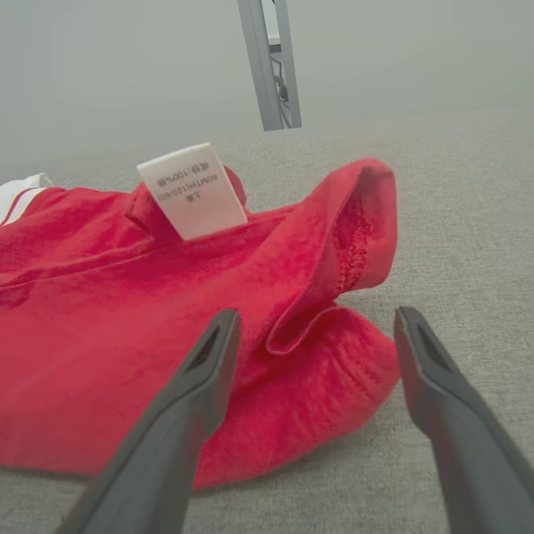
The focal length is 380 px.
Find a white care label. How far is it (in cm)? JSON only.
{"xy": [191, 190], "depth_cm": 12.3}
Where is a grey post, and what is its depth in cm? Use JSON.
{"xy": [261, 53], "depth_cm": 61.7}
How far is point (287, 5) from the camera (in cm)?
57.1
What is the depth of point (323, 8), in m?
0.571
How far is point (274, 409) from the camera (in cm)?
12.0
